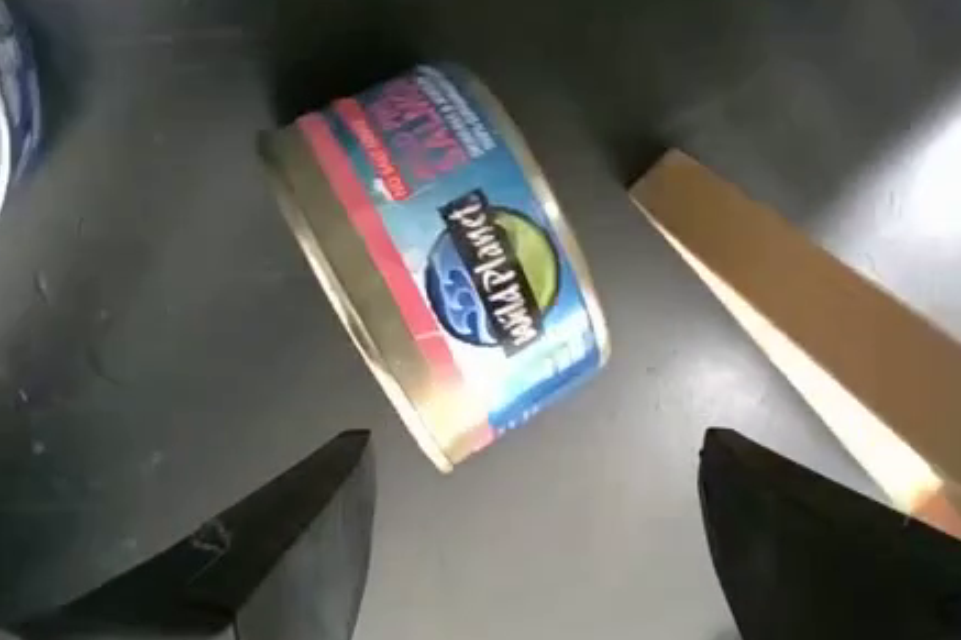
Prompt: How far to the left or right of where the gripper is pointing is the blue-and-red labelled round can near (416,199)?
Response: Left: 22mm

Prompt: How should the TCP move vertically in its camera image, up or down, to point straight at the blue-and-red labelled round can near (416,199)?
Response: Up

Prompt: Project the fingertip-to-blue-and-red labelled round can near (416,199) vector onto the approach axis: how long is it?
Response: 25mm

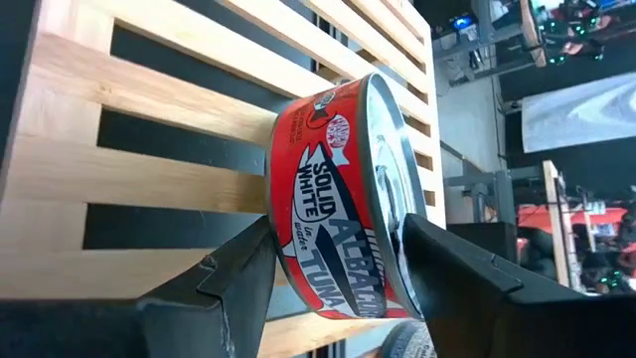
Prompt: How far to the left or right of where the gripper is pointing is the can?
Response: Left: 3mm

Prompt: How should the TCP move vertically in its camera image, up or down, to point straight at the can?
Response: Up

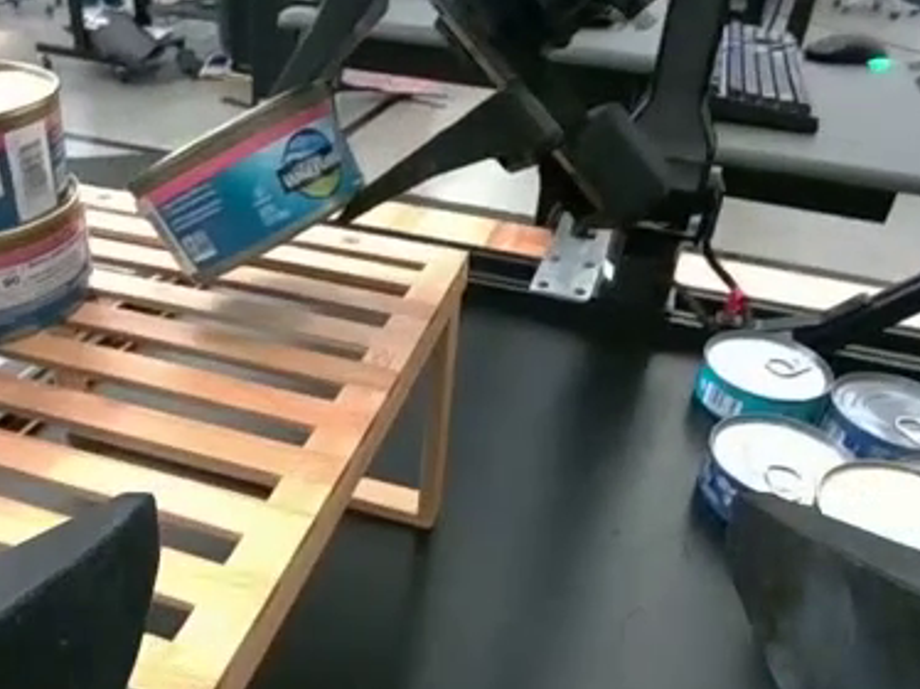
Prompt: How far to the left or right of where the gripper is pointing is the silver-lidded can near (879,498)?
Response: Right: 237mm

